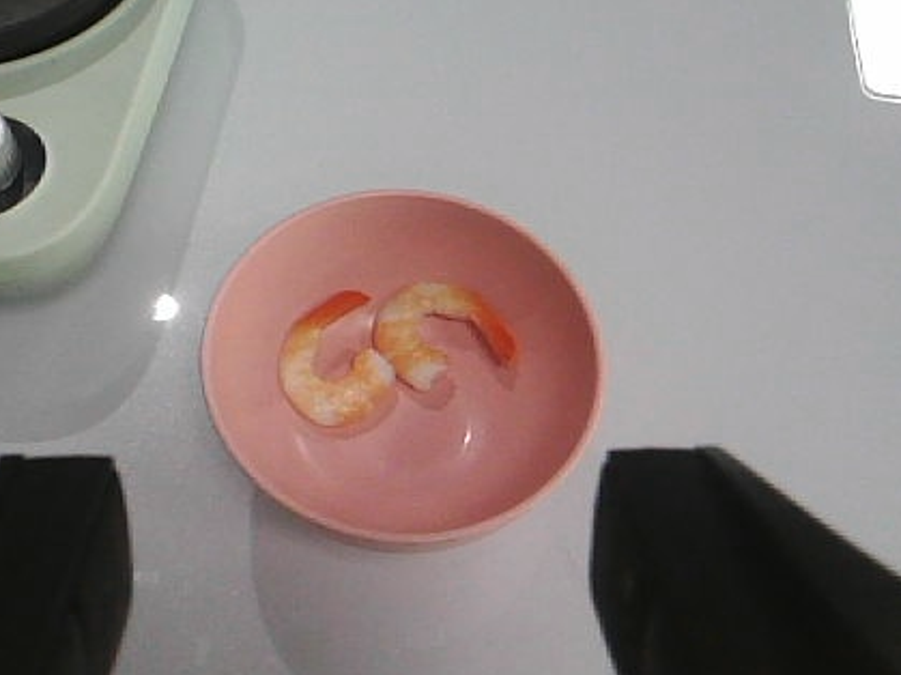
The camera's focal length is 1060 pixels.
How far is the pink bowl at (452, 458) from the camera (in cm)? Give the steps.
Physical size ≈ 13.1 cm
Opposite edges: (226, 277), (577, 453)
Size in pixels = √((577 - 226)² + (453 - 277)²) = 393 px
Depth = focal length · physical size / size in pixels = 1060 · 13.1 / 393 = 35.3 cm
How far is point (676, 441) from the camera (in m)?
0.40
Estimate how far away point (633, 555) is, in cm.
10.0
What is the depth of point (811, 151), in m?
0.48
